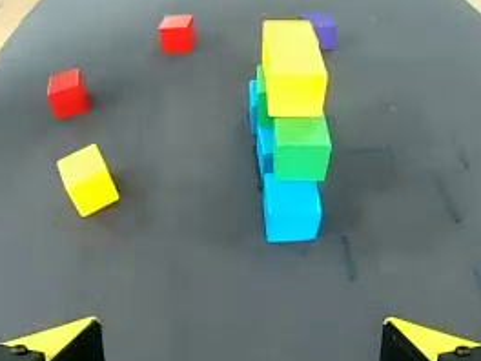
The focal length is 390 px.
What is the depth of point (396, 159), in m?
0.273
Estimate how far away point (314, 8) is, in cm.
43.3
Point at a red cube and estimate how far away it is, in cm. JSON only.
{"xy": [68, 93], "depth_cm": 29.6}
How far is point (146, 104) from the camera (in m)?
0.319
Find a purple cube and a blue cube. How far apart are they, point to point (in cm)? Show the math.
Purple cube: at (323, 20), depth ≈ 34.9 cm
Blue cube: at (290, 201), depth ≈ 21.4 cm
Offset in the image plane ≈ 17.8 cm
Depth offset = 34.9 − 21.4 = 13.5 cm
Straight-line distance = √(offset in the image plane² + depth offset²) = √(17.8² + 13.5²) = 22.3 cm
